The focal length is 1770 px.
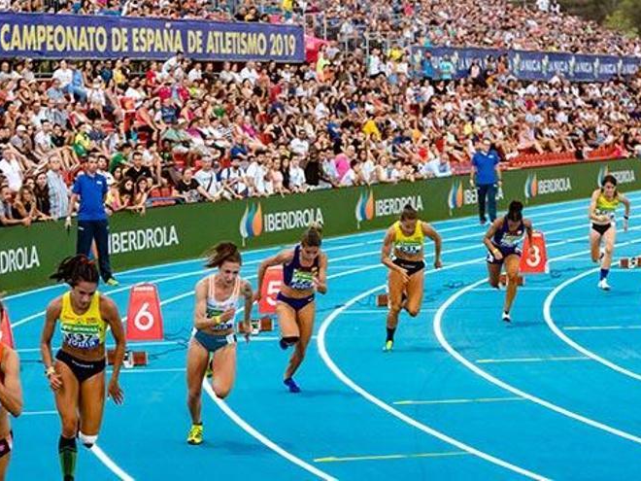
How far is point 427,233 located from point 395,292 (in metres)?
0.77

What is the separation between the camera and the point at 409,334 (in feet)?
71.5

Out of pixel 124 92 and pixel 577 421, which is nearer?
pixel 577 421

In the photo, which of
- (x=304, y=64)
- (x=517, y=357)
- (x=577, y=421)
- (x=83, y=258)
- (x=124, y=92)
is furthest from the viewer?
(x=304, y=64)

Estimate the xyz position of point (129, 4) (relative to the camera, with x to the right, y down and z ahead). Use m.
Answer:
(-3.91, -4.84, 36.29)

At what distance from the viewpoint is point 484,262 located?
30816 mm

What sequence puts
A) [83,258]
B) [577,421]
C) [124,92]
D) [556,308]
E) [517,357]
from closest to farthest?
[83,258] → [577,421] → [517,357] → [556,308] → [124,92]

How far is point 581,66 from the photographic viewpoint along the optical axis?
57533 millimetres

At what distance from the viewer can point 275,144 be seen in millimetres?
35062

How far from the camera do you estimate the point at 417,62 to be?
46827 mm

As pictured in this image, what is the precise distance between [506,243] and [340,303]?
3.32 m

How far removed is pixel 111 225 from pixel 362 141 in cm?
999

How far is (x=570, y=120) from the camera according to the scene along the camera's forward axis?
2018 inches

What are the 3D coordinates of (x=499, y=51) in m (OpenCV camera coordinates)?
(5.21, -5.48, 51.23)

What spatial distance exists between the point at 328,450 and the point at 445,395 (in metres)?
2.87

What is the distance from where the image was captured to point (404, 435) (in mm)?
15120

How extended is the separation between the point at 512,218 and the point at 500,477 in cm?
929

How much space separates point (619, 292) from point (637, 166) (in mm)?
26129

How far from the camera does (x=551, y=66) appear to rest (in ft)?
180

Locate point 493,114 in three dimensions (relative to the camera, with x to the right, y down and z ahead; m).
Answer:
(4.56, -3.32, 46.34)

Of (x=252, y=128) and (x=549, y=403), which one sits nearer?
(x=549, y=403)

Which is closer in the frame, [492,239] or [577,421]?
[577,421]

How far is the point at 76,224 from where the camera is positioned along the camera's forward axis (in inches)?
1070
